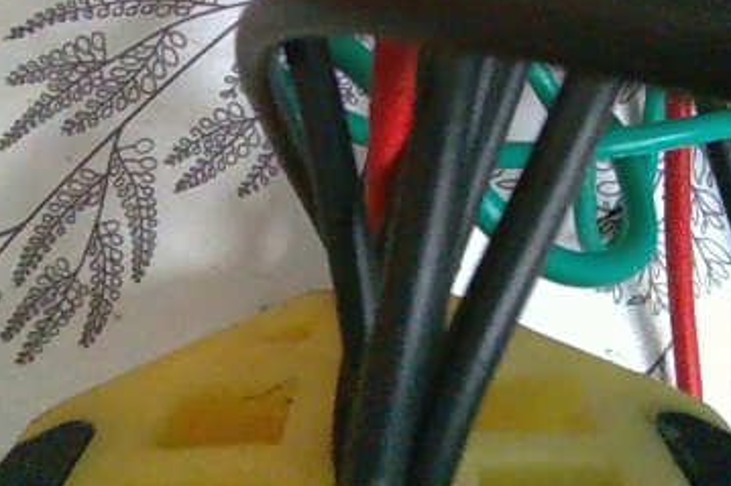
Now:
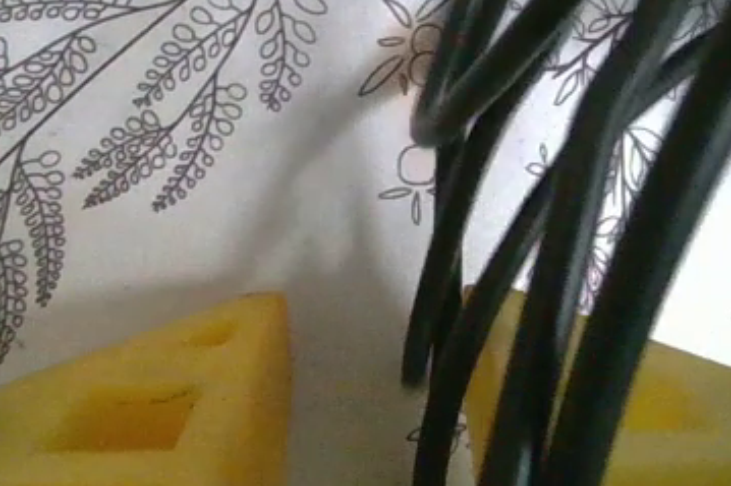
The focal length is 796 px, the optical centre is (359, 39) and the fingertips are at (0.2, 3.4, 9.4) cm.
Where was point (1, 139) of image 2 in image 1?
[99, 126]
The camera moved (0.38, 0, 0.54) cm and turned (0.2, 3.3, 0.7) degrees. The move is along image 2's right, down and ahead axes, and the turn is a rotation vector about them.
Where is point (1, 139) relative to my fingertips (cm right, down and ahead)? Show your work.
Match in image 1: (99, 126)
Lens distortion: small
Corrected for the turn = (99, 126) rotated by (-0.2, -3.3, -0.7) degrees = (48, 134)
Shift in x = 48 - 1 = 47 px
Pixels from centre = 48 - 359 = -311 px
Depth = (focal length * move right - pixels from centre * move ahead) / shift = (796 * 0.38 - (-311) * 0.54) / 47 = (302.48 - (-167.94)) / 47 = 470.42 / 47 = 10.0 cm
Right of the camera = (x - centre x) * depth / focal length = (1 - 359) * 10.0 / 796 = -4.5 cm
Down from the camera = (y - centre y) * depth / focal length = (139 - 39) * 10.0 / 796 = 1.3 cm
Offset = (right, down, depth) - fingertips = (-4.5, 1.3, 10.0) - (0.2, 3.4, 9.4) = (-4.7, -2.1, 0.6) cm
Between the fingers? maybe
